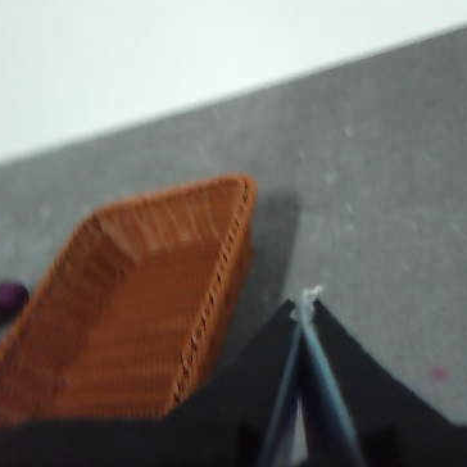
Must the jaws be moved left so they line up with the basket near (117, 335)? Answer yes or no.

yes

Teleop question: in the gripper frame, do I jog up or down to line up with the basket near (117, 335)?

Shift down.

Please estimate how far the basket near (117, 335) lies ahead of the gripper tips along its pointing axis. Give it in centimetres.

Looks like 32.3 cm.

